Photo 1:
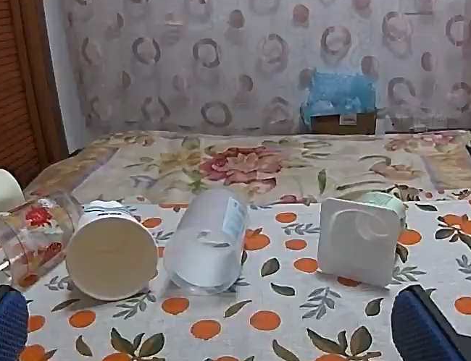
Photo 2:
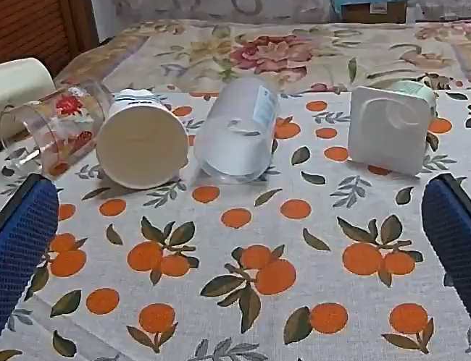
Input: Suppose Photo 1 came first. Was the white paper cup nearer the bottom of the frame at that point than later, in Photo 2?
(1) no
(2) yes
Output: 2
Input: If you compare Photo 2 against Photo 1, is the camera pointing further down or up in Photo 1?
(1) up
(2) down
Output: 1
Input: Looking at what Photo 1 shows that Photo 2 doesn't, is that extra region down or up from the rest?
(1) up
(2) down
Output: 1
